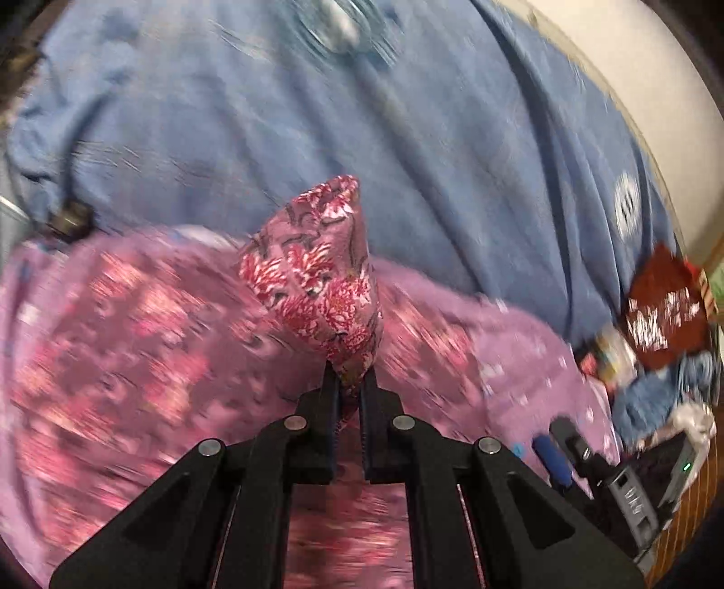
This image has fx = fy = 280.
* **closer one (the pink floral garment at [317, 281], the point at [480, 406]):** pink floral garment at [317, 281]
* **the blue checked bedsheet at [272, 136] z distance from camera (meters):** 0.22
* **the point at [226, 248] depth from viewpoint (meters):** 0.26
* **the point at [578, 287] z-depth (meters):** 0.34
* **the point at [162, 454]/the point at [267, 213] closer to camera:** point at [162, 454]
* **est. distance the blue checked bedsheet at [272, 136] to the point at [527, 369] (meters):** 0.39
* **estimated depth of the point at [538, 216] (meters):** 0.28
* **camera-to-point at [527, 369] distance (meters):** 0.29
